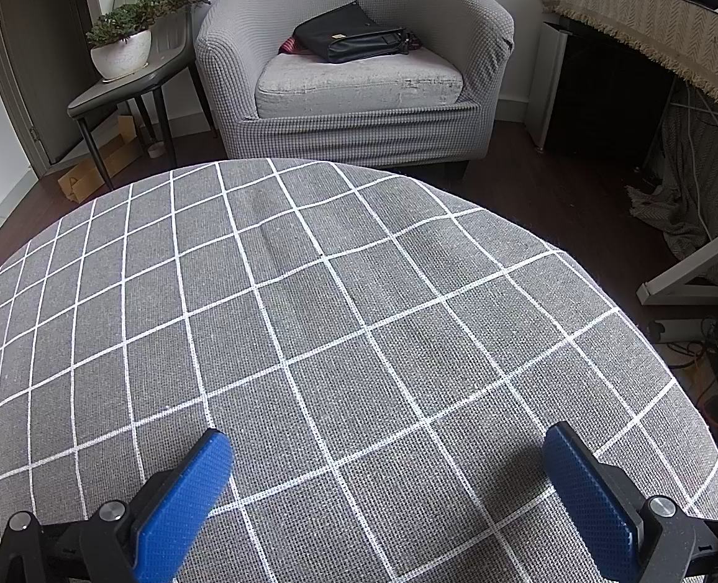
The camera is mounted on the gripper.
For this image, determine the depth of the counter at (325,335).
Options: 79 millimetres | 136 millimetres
136 millimetres
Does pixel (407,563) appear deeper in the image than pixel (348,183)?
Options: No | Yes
No
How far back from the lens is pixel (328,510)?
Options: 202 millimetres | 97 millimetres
97 millimetres
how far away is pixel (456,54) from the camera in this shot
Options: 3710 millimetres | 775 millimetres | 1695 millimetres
775 millimetres
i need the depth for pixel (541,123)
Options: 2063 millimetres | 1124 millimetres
1124 millimetres
